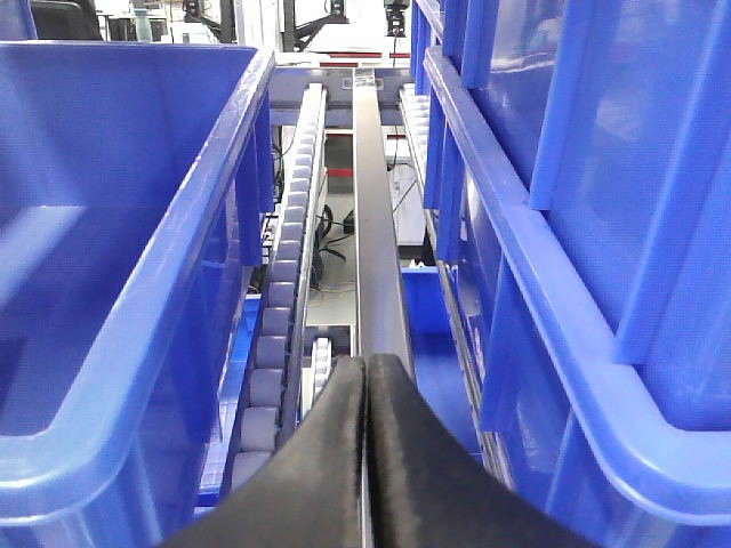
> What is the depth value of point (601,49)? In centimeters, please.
20.3 centimeters
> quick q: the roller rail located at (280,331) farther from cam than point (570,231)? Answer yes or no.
yes
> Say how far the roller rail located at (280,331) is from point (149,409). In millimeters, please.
243 millimeters
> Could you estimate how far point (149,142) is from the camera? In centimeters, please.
56.5 centimeters
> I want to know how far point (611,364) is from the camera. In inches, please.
6.8 inches
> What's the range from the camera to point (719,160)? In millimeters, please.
135 millimeters
